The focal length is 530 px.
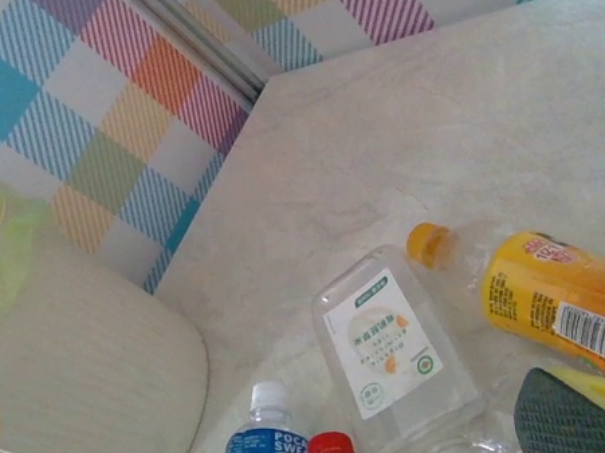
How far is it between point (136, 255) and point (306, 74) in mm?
350

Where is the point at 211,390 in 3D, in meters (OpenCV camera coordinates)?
(-0.088, 0.158, 0.507)

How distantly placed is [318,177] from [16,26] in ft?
1.38

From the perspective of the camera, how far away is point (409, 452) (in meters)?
0.30

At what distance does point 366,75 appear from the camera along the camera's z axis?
62.1 cm

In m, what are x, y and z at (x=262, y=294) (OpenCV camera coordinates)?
(-0.041, 0.068, 0.535)

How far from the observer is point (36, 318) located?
373 millimetres

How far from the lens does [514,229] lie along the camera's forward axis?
389 millimetres

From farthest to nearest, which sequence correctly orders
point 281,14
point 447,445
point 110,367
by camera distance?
1. point 281,14
2. point 110,367
3. point 447,445

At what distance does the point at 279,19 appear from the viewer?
0.68 meters

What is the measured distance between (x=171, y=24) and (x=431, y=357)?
618mm

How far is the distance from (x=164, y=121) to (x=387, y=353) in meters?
0.54

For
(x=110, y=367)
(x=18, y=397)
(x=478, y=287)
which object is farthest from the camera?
(x=110, y=367)

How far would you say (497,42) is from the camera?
505mm

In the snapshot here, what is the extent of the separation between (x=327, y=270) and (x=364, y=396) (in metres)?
0.17

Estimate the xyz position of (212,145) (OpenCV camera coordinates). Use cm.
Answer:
(-14.1, -12.7, 81.4)

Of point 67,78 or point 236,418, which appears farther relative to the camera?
point 67,78

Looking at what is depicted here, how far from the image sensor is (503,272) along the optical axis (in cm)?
30.8

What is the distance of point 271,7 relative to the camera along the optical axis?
663 mm

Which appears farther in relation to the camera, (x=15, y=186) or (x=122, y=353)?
(x=15, y=186)

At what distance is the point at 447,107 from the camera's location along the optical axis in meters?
0.50

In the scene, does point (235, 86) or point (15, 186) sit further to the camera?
point (235, 86)

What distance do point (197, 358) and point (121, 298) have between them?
0.347 feet
